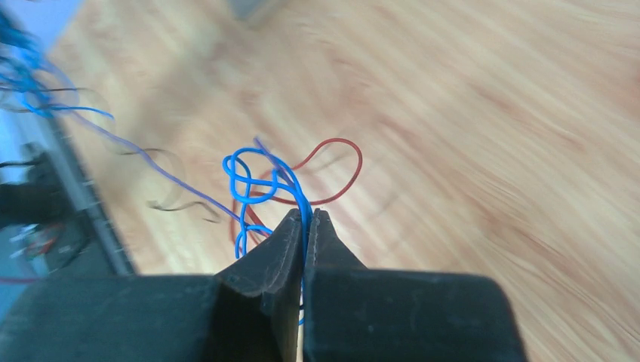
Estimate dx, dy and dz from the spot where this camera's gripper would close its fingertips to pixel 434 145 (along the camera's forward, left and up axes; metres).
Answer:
(0.152, -0.116, 0.049)

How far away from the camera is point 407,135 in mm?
313

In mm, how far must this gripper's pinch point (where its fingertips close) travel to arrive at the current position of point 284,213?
210

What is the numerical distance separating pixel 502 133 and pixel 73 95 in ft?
2.08

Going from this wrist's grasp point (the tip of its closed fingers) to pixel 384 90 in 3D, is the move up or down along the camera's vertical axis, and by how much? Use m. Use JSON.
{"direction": "up", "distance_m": 0.108}

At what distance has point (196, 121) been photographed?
422mm

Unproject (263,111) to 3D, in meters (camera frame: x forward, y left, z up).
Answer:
(0.382, 0.062, 0.079)

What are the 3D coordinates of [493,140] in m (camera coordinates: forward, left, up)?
(0.283, -0.155, 0.034)

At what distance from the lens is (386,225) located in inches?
12.25

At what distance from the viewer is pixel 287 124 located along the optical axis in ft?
1.20

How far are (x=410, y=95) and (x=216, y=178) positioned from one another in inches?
9.56

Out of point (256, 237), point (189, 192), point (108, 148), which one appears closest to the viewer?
point (256, 237)

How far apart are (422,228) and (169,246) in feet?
1.03

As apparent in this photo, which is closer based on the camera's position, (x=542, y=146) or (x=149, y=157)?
(x=542, y=146)

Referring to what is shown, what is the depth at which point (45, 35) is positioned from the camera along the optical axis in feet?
1.94

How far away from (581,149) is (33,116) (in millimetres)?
788

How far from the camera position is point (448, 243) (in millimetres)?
288

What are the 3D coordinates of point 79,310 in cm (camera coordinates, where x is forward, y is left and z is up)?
(3.2, 2.3, -1.3)

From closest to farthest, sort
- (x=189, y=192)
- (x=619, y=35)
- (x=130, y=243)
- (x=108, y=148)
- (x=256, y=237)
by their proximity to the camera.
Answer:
(x=619, y=35), (x=256, y=237), (x=189, y=192), (x=130, y=243), (x=108, y=148)

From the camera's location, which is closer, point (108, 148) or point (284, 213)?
point (284, 213)

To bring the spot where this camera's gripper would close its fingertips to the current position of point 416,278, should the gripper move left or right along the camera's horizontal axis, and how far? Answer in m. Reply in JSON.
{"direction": "right", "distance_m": 0.016}

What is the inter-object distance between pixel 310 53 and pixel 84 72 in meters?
0.41

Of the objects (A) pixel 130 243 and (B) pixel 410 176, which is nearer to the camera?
(B) pixel 410 176

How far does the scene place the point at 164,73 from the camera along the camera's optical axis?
0.46 metres

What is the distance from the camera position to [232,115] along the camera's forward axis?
1.311 ft

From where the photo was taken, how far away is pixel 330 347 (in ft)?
0.10
